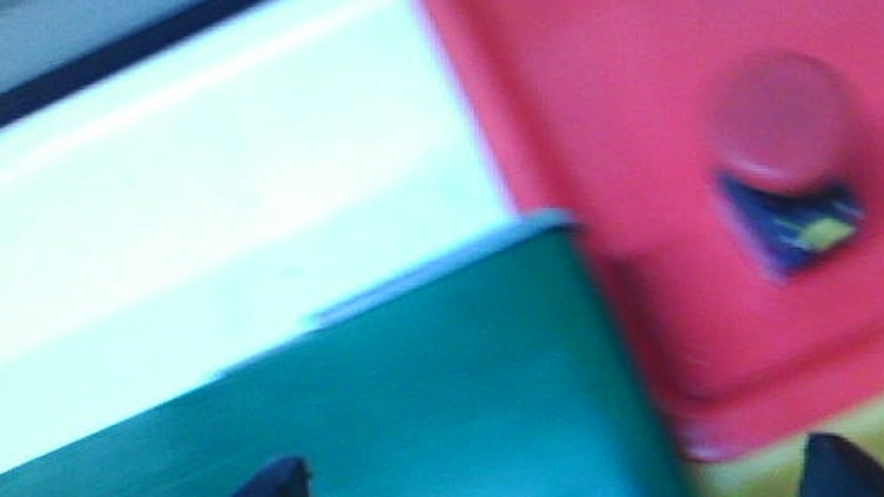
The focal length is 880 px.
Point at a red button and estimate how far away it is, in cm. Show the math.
Pixel: (789, 124)
Opposite edges: (722, 91), (848, 155)
Apparent span = √((848 - 722)² + (155 - 91)²) = 141 px
True span ≈ 3.6 cm
Depth = focal length × true span / apparent span = 880 × 3.6 / 141 = 22.5 cm
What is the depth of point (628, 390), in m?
0.225
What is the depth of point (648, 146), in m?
0.316
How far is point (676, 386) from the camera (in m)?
0.287
